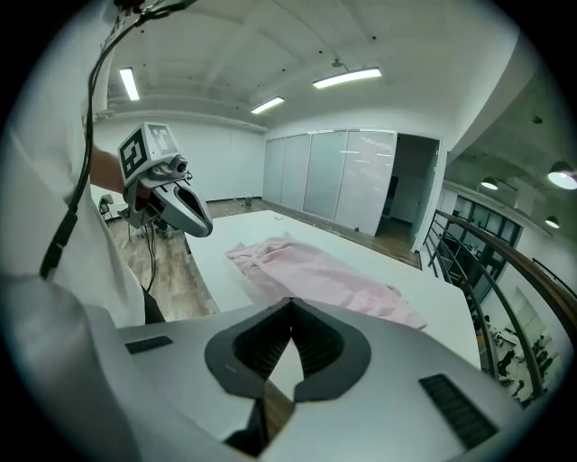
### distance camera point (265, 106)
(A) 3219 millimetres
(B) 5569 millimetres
A

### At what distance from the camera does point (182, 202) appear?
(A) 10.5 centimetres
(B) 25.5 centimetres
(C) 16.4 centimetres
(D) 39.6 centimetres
C

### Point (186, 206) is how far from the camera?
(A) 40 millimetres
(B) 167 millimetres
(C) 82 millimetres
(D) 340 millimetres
B

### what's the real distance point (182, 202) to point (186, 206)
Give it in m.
0.008 metres

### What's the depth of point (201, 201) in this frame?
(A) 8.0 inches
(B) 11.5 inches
A

